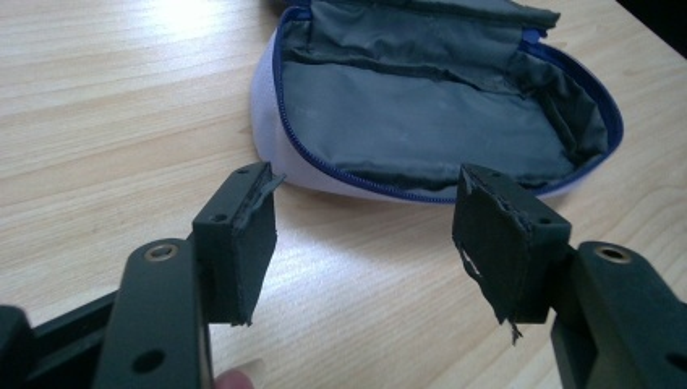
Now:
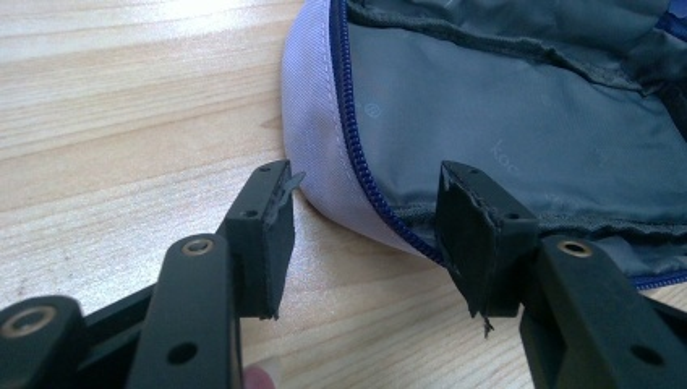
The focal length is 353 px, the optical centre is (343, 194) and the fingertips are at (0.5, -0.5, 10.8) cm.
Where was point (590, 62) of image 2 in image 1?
[480, 77]
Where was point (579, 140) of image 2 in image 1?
[469, 130]
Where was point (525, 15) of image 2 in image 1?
[423, 48]
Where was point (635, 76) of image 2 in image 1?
[517, 85]
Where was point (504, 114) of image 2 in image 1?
[412, 116]
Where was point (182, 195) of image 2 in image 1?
[189, 175]
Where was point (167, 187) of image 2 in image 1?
[179, 171]
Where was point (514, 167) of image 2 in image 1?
[418, 149]
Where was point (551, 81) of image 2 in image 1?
[449, 92]
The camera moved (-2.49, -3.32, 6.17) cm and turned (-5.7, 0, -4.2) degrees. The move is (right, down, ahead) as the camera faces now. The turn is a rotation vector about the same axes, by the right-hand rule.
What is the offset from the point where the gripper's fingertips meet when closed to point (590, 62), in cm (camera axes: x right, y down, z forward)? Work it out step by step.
In image 1: (480, 77)
Lens distortion: small
Corrected for the turn = (480, 77) rotated by (5.7, 0, 4.2) degrees = (495, 48)
Disparity in x = 495 - 590 = -95 px
Pixels from centre = 495 - 343 = 152 px
Depth = (focal length * move right - pixels from centre * move ahead) / disparity = (353 * (-2.49) - 152 * 6.17) / (-95) = (-878.97 - 937.84) / (-95) = -1816.81 / (-95) = 19.1 cm
Right of the camera: about 13.5 cm
Down from the camera: about -7.3 cm
Offset = (right, down, depth) - fingertips = (13.5, -7.3, 19.1) - (0.5, -0.5, 10.8) = (13.0, -6.8, 8.3) cm
Would the fingertips close on that exact spot? no
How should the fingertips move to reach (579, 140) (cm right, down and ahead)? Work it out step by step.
In image 1: (469, 130)
Lens distortion: small
Corrected for the turn = (469, 130) rotated by (5.7, 0, 4.2) degrees = (478, 103)
Disparity in x = 478 - 579 = -101 px
Pixels from centre = 478 - 343 = 135 px
Depth = (focal length * move right - pixels from centre * move ahead) / disparity = (353 * (-2.49) - 135 * 6.17) / (-101) = (-878.97 - 832.95) / (-101) = -1711.92 / (-101) = 16.9 cm
Right of the camera = (x - centre x) * depth / focal length = (579 - 343) * 16.9 / 353 = 11.3 cm
Down from the camera = (y - centre y) * depth / focal length = (140 - 194) * 16.9 / 353 = -2.6 cm
Offset = (right, down, depth) - fingertips = (11.3, -2.6, 16.9) - (0.5, -0.5, 10.8) = (10.8, -2.1, 6.1) cm
Would the fingertips close on that exact spot? no
